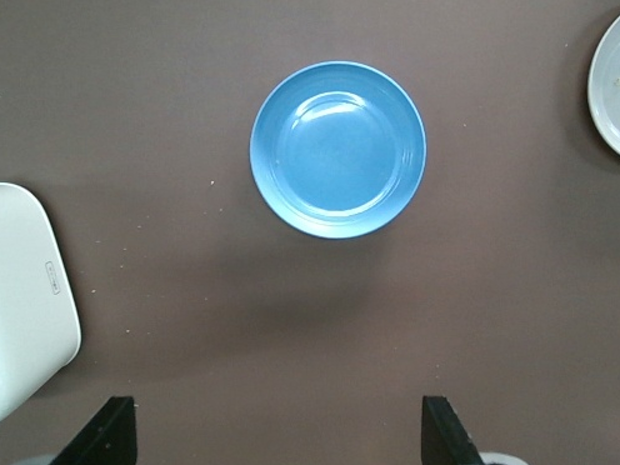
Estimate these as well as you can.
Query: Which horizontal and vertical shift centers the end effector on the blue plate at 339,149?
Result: Right 42 millimetres, up 112 millimetres
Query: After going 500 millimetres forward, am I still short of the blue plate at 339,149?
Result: No
